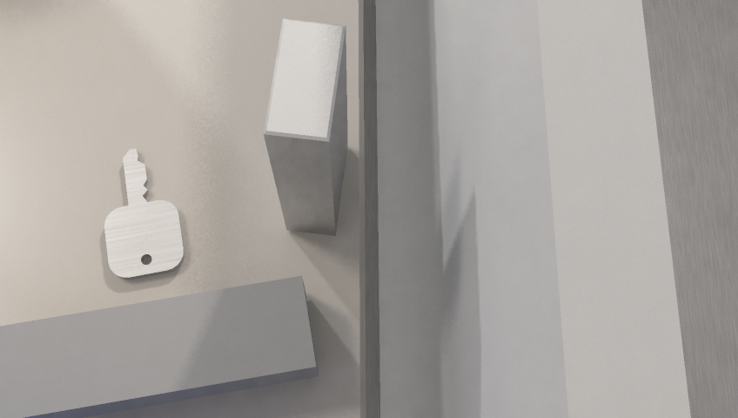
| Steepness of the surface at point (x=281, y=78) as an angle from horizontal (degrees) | 0 |
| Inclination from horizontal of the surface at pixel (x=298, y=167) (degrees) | 90 |
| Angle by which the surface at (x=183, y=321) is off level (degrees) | 0 |
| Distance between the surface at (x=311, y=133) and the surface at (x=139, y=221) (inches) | 4.3 |
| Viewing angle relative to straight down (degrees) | 18 |
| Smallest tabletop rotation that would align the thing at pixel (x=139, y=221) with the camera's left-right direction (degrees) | 79 |
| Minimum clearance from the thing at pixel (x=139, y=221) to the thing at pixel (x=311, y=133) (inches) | 1.5 |
